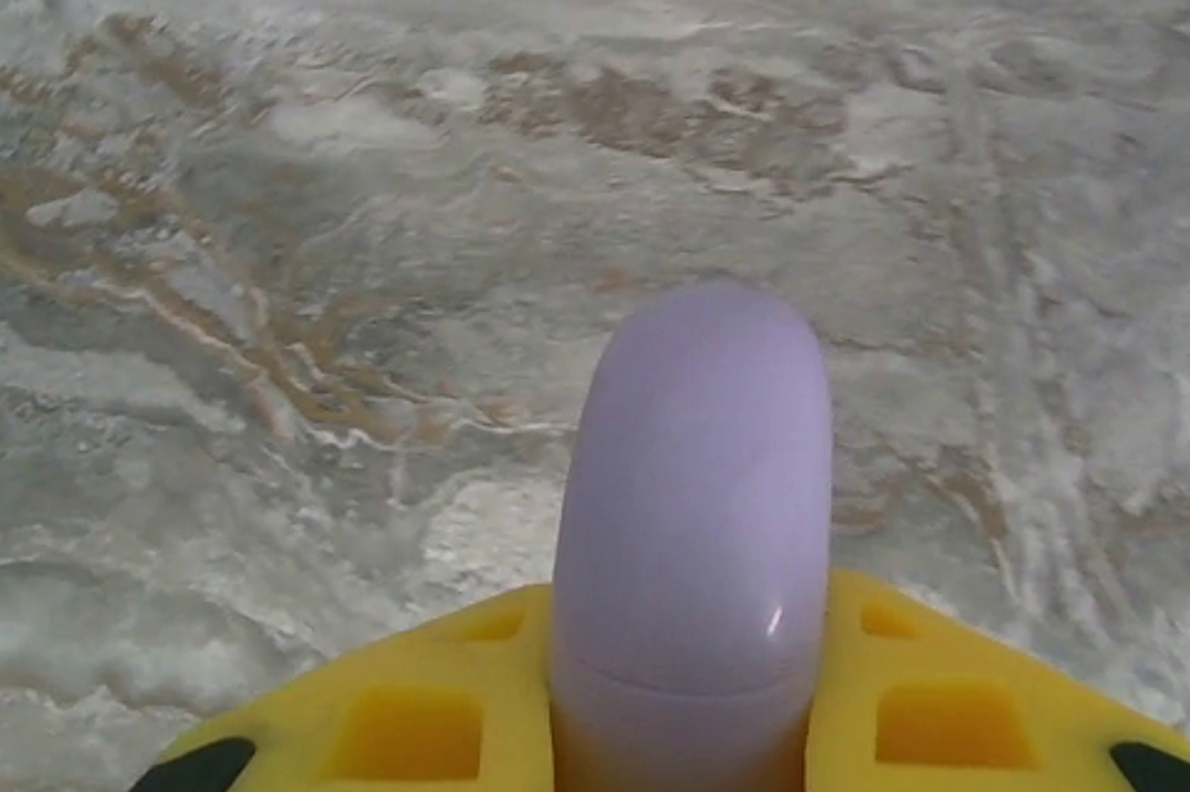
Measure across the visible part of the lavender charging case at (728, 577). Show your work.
Physical span ≈ 2.0 cm
Edge pixels: (555, 558), (828, 588)
Span in the image = √((828 - 555)² + (588 - 558)²) = 275 px
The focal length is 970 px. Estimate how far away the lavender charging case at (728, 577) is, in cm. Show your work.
Distance = focal length × physical span / span in the image = 970 × 2.0 / 275 = 7.1 cm
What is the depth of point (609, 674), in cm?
6.4
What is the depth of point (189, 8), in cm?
23.2
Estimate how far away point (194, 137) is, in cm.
22.1
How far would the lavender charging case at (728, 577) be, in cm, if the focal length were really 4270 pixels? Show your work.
Distance = focal length × physical span / span in the image = 4270 × 2.0 / 275 = 31.1 cm
